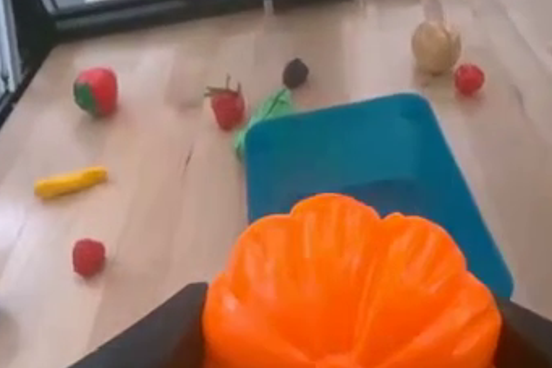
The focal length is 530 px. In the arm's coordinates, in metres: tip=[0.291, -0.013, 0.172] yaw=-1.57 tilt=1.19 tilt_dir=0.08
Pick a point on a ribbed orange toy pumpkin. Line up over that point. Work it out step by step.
Ribbed orange toy pumpkin: pixel (350, 341)
Where the gripper would land: (337, 327)
Offset right in the picture ≈ 0.003 m
Offset up in the picture ≈ -0.018 m
Picture right, in the arm's axes = (cos(yaw), sin(yaw)) = (cos(-1.57), sin(-1.57)) = (0.001, -1.000)
Picture up, in the arm's axes = (-sin(yaw), cos(yaw)) = (1.000, 0.001)
Move = offset right × picture right + offset up × picture up = 0.003 × (0.001, -1.000) + (-0.018) × (1.000, 0.001) = (-0.018, -0.003) m
Target = tip + move = (0.291, -0.013) + (-0.018, -0.003) = (0.273, -0.016) m
Distance to move = √((-0.018)² + (-0.003)²) = 0.018 m
Lined up already (within 0.02 m)? 0.018 < 0.02, so yes
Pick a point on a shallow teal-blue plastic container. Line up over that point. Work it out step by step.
Shallow teal-blue plastic container: pixel (358, 164)
Where the gripper would land: (337, 327)
Offset right in the picture ≈ 0.016 m
Offset up in the picture ≈ 0.262 m
Picture right, in the arm's axes = (cos(yaw), sin(yaw)) = (cos(-1.57), sin(-1.57)) = (0.001, -1.000)
Picture up, in the arm's axes = (-sin(yaw), cos(yaw)) = (1.000, 0.001)
Move = offset right × picture right + offset up × picture up = 0.016 × (0.001, -1.000) + 0.262 × (1.000, 0.001) = (0.262, -0.016) m
Target = tip + move = (0.291, -0.013) + (0.262, -0.016) = (0.553, -0.029) m
Distance to move = √(0.262² + (-0.016)²) = 0.262 m
Lined up already (within 0.02 m)? 0.262 ≥ 0.02, so no
